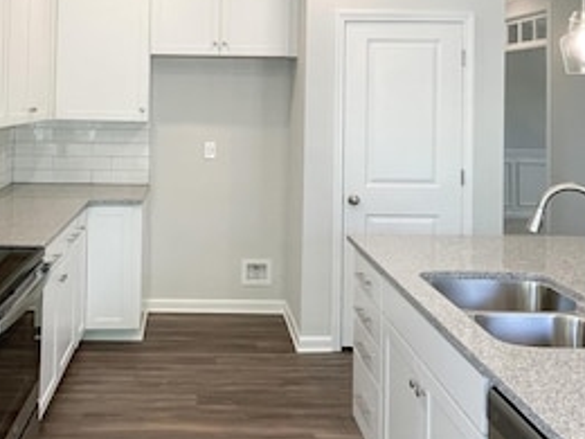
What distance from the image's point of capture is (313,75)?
4.26 metres

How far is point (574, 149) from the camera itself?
611cm

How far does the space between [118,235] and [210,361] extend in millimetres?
906

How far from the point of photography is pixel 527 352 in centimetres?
175

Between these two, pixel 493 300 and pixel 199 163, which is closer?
pixel 493 300

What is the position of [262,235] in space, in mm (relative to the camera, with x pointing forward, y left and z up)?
(5065, 228, -102)

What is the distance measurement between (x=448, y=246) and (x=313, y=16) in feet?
5.78

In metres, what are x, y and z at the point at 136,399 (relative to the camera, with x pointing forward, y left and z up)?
(3.56, 0.77, -0.87)

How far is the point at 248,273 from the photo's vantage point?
16.7ft

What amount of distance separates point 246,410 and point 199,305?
1.64 meters

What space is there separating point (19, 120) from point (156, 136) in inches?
55.8

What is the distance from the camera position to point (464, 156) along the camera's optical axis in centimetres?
447

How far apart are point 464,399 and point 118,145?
3480 mm

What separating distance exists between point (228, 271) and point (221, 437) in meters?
1.96

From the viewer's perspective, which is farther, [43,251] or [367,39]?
[367,39]

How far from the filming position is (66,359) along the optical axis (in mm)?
3653

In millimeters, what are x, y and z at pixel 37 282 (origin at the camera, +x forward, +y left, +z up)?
(2611, 941, -229)

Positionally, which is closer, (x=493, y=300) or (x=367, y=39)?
(x=493, y=300)

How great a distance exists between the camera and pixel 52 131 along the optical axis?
4710 millimetres

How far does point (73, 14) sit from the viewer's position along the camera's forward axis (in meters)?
4.36

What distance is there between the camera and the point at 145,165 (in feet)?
15.8
